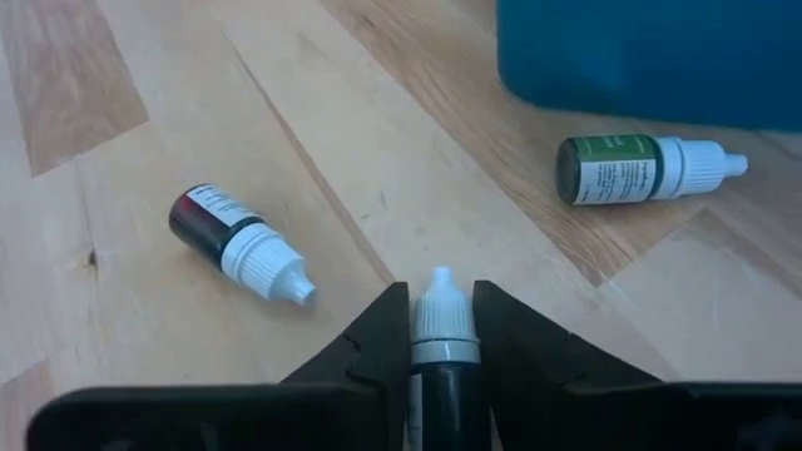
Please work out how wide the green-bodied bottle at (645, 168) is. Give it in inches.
0.7 in

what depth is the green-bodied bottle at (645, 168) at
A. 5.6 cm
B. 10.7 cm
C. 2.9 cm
B. 10.7 cm

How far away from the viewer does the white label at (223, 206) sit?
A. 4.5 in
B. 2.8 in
A. 4.5 in

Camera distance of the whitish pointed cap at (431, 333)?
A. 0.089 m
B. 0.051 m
A. 0.089 m

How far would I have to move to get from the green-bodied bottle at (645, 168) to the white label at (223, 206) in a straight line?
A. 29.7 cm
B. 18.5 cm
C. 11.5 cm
C. 11.5 cm

